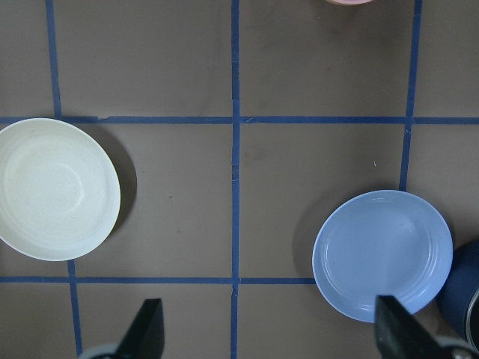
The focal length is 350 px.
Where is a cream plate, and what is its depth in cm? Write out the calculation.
Location: (56, 189)
Edges: (60, 121), (60, 261)
Span in pixels = 261 - 121 = 140 px
True span ~ 20.0 cm
Depth = focal length * true span / span in pixels = 350 * 20.0 / 140 = 50.0 cm
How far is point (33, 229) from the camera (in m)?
0.505
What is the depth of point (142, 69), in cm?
47.0
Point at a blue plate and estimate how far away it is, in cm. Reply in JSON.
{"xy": [382, 255], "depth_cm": 51.2}
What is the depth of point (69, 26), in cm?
46.0
